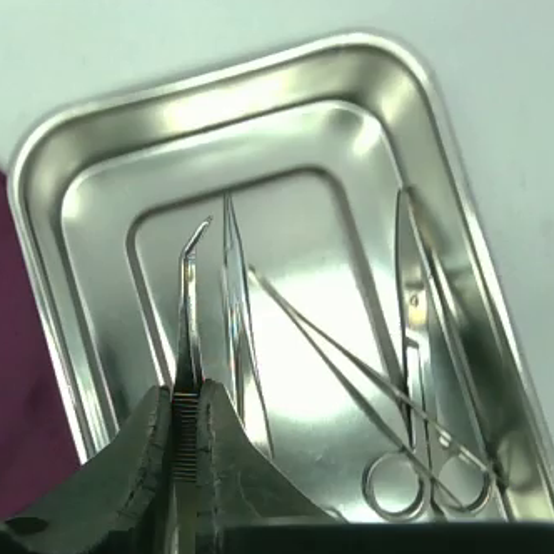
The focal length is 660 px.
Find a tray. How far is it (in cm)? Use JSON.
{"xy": [311, 134], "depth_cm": 27.6}
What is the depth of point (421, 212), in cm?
27.2
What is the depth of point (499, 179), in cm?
27.5
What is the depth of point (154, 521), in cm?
9.5
